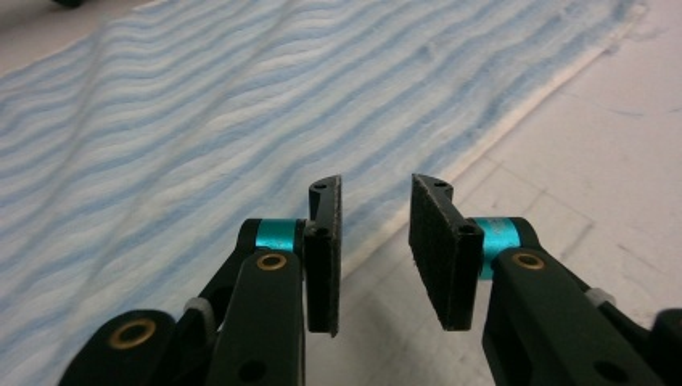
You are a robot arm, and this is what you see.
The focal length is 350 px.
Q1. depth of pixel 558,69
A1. roughly 17.8 cm

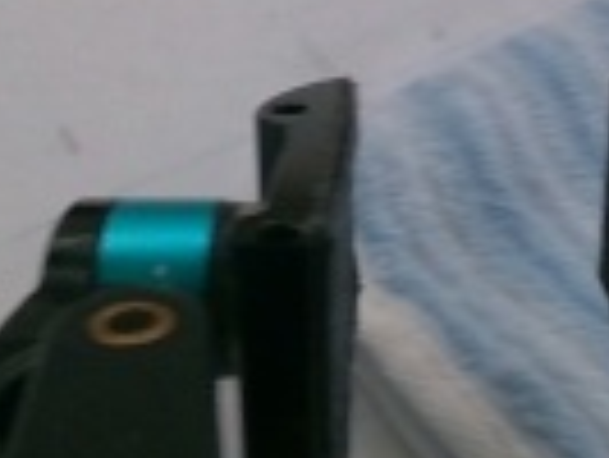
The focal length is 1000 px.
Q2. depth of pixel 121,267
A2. roughly 8.2 cm

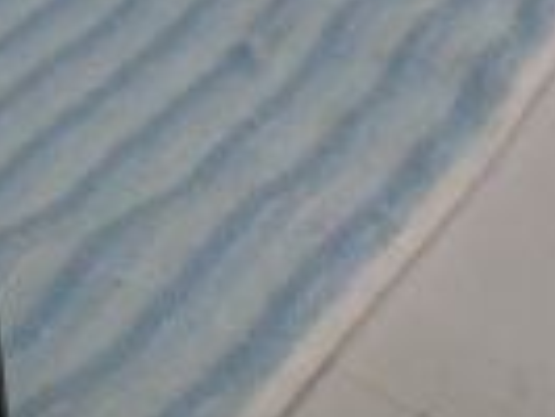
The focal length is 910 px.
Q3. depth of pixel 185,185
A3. roughly 19.7 cm

